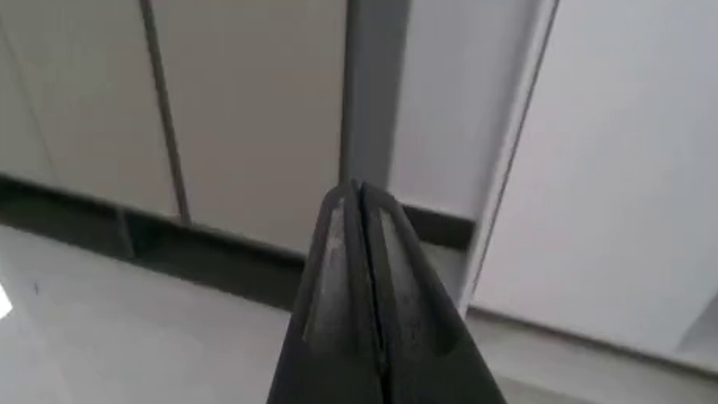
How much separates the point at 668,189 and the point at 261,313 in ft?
1.643

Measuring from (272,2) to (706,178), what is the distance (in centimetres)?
41.4

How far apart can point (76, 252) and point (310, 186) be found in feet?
1.455

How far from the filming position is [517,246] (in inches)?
22.48

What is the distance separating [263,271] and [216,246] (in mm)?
98

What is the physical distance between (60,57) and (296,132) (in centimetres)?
30.1

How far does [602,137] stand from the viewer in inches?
18.49

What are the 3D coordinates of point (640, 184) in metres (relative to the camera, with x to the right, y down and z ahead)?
(0.255, -0.015, 0.488)

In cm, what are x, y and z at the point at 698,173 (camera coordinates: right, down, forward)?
(29.2, -2.4, 46.8)

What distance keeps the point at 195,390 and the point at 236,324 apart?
10.6cm

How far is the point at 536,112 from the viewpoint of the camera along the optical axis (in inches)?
18.61

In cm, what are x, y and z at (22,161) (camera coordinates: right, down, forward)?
(-49.8, -6.1, 72.4)

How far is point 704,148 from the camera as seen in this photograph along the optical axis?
0.453 m

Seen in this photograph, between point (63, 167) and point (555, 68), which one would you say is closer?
point (555, 68)

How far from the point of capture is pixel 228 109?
56.6 centimetres

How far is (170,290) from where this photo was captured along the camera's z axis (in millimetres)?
737

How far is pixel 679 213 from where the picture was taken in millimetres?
495

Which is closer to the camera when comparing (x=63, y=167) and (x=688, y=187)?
(x=688, y=187)

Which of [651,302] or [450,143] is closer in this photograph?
[651,302]

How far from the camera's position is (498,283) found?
61.3 centimetres

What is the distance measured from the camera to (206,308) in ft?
2.339
